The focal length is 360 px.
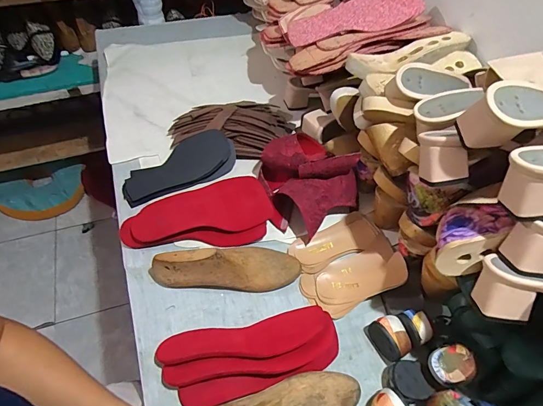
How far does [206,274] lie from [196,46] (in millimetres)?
715

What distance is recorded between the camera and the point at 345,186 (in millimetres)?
656

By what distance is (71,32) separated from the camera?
3.886 ft

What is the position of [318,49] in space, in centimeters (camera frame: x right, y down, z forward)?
(9.3, -30.8, 71.4)

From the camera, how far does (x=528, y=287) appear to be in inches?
15.11

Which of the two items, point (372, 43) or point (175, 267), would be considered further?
point (372, 43)

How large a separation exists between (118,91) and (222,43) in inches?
13.61

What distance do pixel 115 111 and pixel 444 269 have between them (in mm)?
754

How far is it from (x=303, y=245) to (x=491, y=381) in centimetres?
33.6

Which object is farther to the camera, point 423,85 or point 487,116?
point 423,85

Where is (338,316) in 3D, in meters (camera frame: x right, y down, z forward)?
(0.109, 0.185, 0.577)

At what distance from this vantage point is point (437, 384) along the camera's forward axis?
0.50 metres

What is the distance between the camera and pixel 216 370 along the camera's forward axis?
1.598ft

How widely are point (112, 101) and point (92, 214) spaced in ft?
2.95

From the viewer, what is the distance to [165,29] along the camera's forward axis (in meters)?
1.05

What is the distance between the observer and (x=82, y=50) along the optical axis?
1.21 meters

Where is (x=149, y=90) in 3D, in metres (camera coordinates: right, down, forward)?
(-0.294, -0.273, 0.857)

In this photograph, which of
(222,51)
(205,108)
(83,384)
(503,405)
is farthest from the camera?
(222,51)

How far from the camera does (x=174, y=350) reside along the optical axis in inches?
19.87

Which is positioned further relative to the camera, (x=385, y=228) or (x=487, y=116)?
(x=385, y=228)

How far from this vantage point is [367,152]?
658 mm

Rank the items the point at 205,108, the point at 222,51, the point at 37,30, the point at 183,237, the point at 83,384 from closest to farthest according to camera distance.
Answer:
the point at 83,384 < the point at 183,237 < the point at 205,108 < the point at 222,51 < the point at 37,30

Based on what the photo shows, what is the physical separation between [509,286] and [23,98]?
1.33m
